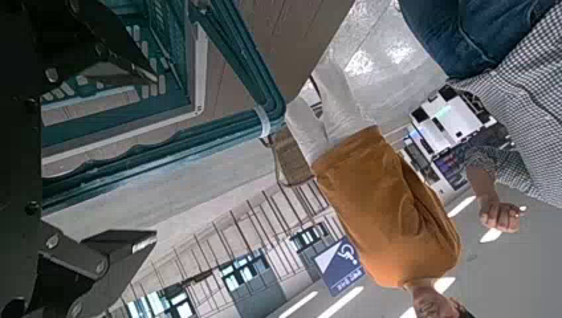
Question: Figure out the depth difference between the point at 159,60 and the closer point at 204,147
Answer in mm.
Answer: Something like 189 millimetres.

Question: i need the depth for the point at 448,33
Answer in mm.
Answer: Roughly 739 millimetres.

Question: Estimate how far from the lens the point at 443,301 is. Answer in mm.
Answer: I'd say 1014 millimetres.

Question: Tell me how far into the scene the point at 260,133 sits, measured from the camera. Answer in mm.
Answer: Maybe 160 millimetres.

Question: Work out how far the point at 271,27 is from the camera's viewpoint. Answer in mm.
Answer: The depth is 498 millimetres.

Question: What's the range from the camera to the point at 353,122? Answer in mm.
Answer: I'd estimate 1179 millimetres.

Question: Straight-line distance, the point at 443,301 to the point at 271,27? Answer in mm.
Answer: I'd say 1072 millimetres.

Question: How far is it from the point at 159,60 over to the point at 260,133? Answer in mm.
Answer: 238 millimetres or so.

